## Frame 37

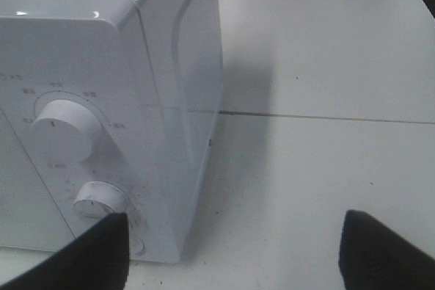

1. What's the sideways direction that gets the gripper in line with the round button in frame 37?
left
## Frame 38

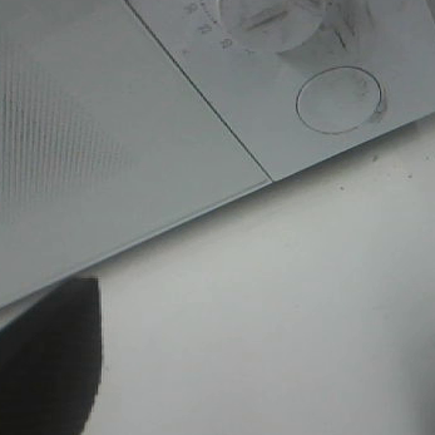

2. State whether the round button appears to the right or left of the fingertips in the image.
right
